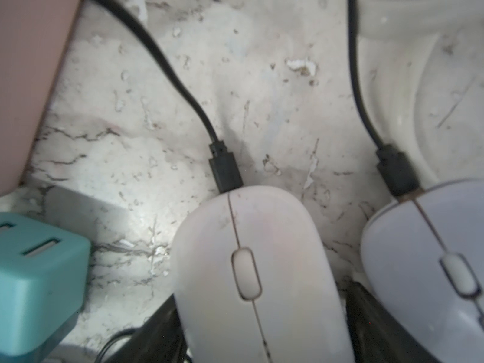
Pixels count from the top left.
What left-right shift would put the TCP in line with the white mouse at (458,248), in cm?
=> Right: 6.2 cm
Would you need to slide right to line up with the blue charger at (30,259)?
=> No
